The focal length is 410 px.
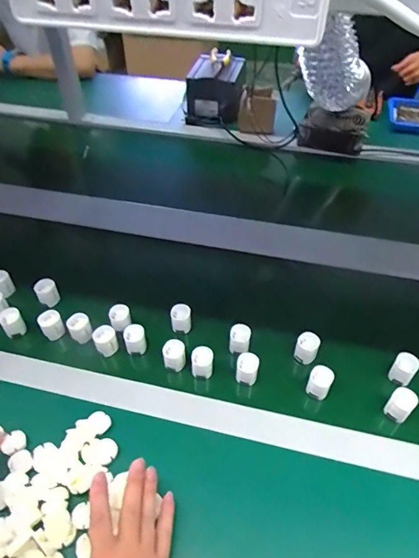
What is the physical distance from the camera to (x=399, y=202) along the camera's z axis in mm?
1163

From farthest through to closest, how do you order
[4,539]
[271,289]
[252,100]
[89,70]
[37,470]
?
[89,70]
[271,289]
[252,100]
[37,470]
[4,539]

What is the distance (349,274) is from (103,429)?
0.810 meters

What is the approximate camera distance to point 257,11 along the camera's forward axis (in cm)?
19.6

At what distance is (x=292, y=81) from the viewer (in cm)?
105.4

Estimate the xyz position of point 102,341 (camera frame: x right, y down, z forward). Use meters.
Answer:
(-0.154, 0.090, 0.591)

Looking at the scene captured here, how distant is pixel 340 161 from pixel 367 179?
10.8 cm

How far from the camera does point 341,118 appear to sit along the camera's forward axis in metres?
0.969

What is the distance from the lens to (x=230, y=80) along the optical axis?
1.069 meters

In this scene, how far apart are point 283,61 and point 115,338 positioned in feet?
2.277

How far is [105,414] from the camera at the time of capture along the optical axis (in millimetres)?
512

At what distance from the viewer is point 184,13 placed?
8.11 inches

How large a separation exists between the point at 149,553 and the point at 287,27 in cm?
43.0

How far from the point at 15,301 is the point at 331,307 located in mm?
808

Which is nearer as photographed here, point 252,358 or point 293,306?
point 252,358

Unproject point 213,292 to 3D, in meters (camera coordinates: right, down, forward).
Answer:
(0.010, 0.033, 1.017)

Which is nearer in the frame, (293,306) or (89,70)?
(293,306)

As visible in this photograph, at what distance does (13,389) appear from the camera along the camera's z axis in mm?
560

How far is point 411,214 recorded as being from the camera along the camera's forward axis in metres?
1.188

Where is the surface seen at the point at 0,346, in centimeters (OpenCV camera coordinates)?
(-31.3, 10.1, 61.5)

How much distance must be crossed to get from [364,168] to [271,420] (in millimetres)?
799

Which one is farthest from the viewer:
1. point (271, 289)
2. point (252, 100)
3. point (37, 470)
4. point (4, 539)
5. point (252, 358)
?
point (271, 289)

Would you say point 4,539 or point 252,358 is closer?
point 4,539
